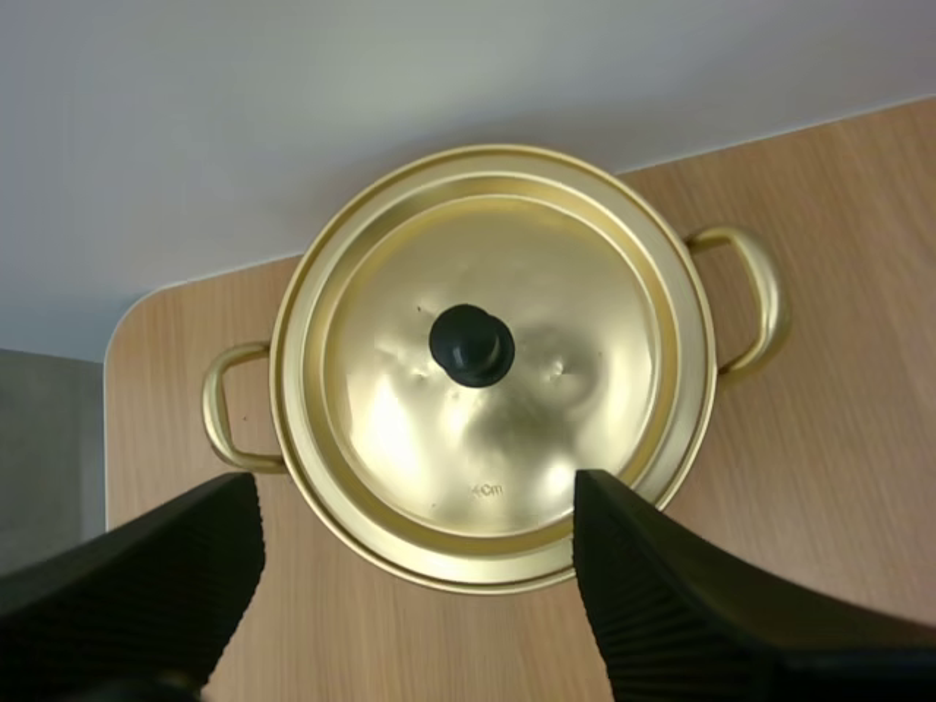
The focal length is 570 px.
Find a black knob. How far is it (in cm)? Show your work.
Pixel: (470, 342)
Edge pixels: (441, 314), (503, 376)
Size in pixels = sqrt((503 - 441)^2 + (376 - 314)^2) = 88 px
Physical size ≈ 3.1 cm
Distance from the camera = focal length * physical size / size in pixels = 570 * 3.1 / 88 = 20.1 cm
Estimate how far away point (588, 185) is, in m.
0.213
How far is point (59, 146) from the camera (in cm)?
19.3
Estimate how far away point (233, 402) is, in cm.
32.1
